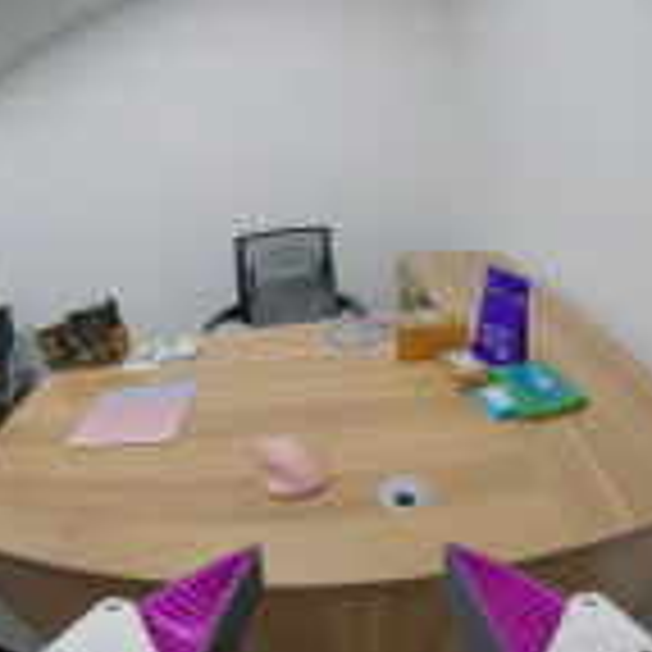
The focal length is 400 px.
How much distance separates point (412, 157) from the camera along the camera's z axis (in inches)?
75.57

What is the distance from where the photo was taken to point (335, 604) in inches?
14.77

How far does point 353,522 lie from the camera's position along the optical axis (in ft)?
1.46

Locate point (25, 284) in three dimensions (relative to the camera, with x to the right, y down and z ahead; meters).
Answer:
(-2.088, -0.397, 2.171)

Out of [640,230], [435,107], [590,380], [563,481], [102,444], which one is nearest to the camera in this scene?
[563,481]

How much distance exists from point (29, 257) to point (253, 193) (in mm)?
1615

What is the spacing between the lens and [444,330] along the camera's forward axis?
2.608 feet

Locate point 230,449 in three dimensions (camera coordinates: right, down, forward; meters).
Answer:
(-0.155, 0.192, 0.603)

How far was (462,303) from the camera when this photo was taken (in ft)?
3.69

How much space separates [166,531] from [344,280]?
1821mm

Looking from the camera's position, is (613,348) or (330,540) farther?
(613,348)

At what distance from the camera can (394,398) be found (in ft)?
2.28

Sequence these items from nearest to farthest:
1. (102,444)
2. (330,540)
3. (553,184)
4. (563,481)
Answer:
(330,540), (563,481), (102,444), (553,184)

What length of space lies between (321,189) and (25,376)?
2.32 m

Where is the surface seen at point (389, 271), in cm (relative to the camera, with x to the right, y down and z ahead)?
(34.1, -30.4, 213.8)

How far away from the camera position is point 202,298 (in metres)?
2.22

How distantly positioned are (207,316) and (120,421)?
62.83 inches

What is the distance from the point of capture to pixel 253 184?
6.537 feet

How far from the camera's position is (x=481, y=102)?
163.6 cm

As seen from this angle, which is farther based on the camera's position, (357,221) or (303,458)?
(357,221)

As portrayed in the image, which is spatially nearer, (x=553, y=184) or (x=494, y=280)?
(x=494, y=280)

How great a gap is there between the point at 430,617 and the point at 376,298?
188.0 centimetres

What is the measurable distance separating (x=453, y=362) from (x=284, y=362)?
0.36m
